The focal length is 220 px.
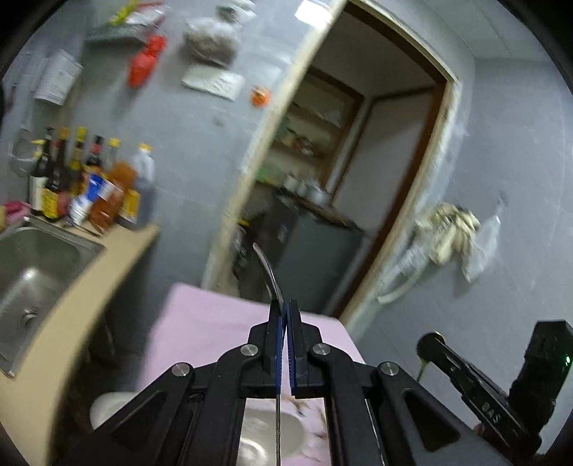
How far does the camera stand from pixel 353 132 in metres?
1.768

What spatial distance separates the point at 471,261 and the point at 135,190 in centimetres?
112.8

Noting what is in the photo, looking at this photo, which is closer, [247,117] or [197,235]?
[247,117]

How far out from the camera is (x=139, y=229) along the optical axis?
57.1 cm

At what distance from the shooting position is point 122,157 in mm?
530

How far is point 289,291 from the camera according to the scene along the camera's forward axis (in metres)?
1.355

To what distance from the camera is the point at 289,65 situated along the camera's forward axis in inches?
20.76

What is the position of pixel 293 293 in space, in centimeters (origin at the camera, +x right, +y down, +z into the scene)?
(6.3, 27.2, 136.9)

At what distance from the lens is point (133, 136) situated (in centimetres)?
51.2

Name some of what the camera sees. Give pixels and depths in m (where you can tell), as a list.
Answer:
- silver spoon [268, 271]
- holder [107, 409]
- open doorway [340, 179]: 1.865 m
- counter [72, 323]
- steel sink [29, 265]

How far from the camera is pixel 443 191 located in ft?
2.726

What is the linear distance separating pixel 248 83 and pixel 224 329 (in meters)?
0.681

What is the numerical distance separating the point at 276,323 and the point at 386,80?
2.021m

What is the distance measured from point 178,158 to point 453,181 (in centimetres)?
114.8

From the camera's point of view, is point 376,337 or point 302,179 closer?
point 376,337

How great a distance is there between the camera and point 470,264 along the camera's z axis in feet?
1.927

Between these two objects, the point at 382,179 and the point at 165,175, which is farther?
the point at 382,179

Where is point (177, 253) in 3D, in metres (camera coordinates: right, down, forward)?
(-0.377, 0.013, 0.722)
